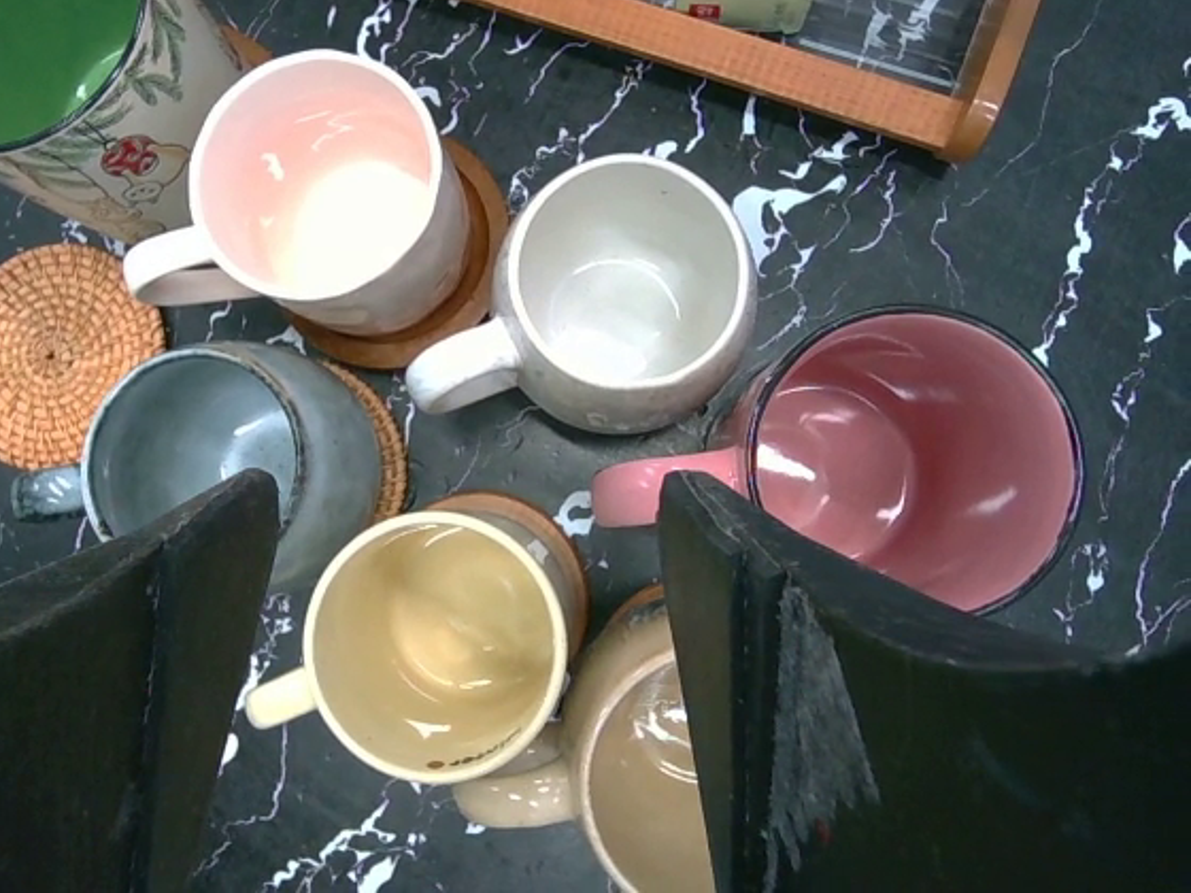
Measure the width of the cream mug at [328, 211] from the image. Round it. -> 10 centimetres
How far away from the viewer does the maroon mug at [909, 441] sit? Round it. -> 32 centimetres
